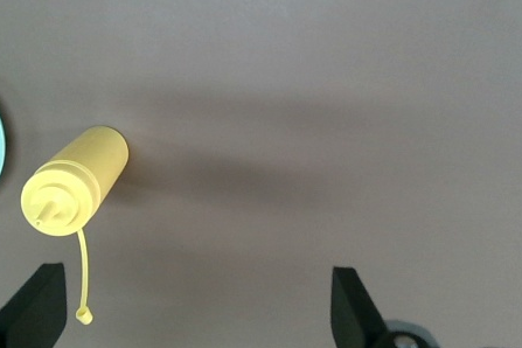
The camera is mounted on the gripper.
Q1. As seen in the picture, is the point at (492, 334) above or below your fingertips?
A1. below

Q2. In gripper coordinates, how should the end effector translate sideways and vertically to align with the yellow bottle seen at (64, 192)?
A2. left 13 cm and down 3 cm

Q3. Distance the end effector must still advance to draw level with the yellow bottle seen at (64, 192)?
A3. about 22 cm

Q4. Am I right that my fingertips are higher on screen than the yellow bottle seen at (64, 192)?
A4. no

